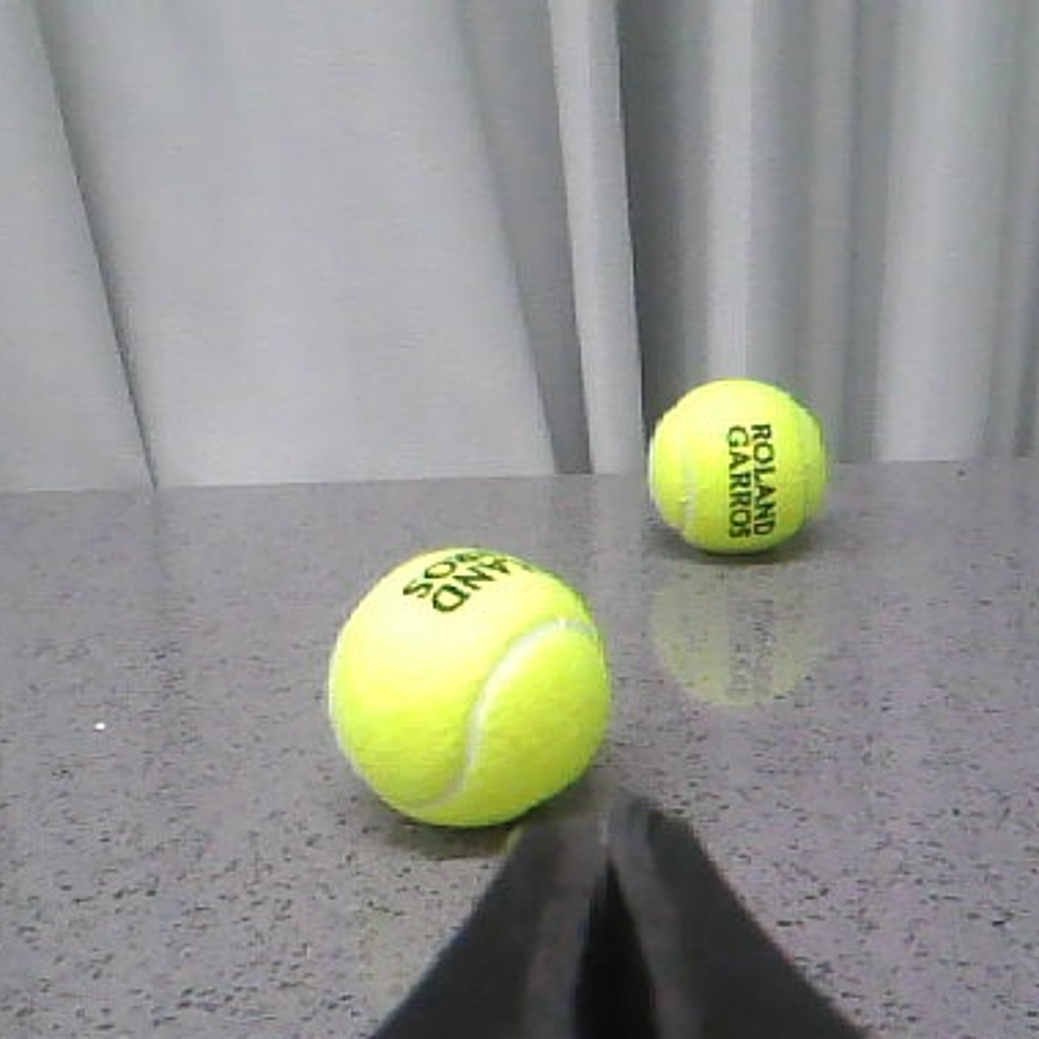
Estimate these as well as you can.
The breadth of the tennis ball is about 0.067 metres.
